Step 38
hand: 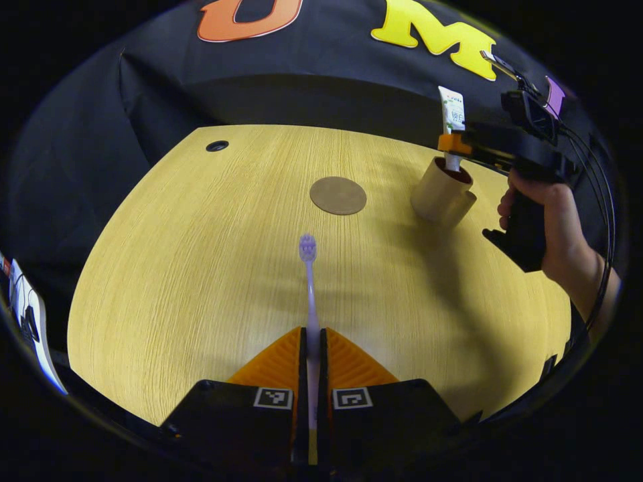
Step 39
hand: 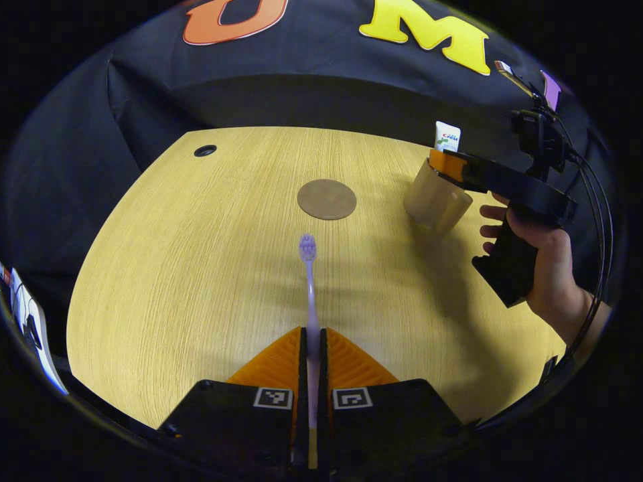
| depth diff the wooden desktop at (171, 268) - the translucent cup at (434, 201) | -5.5 centimetres. |
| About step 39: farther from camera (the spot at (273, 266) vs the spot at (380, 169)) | The spot at (380, 169). |
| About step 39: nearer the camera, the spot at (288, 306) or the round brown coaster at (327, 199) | The spot at (288, 306). |
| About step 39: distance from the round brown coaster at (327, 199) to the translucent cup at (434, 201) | 15.6 centimetres. |
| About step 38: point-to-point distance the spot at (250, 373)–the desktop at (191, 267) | 18.7 centimetres. |
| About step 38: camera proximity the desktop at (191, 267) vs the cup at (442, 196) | The desktop. |
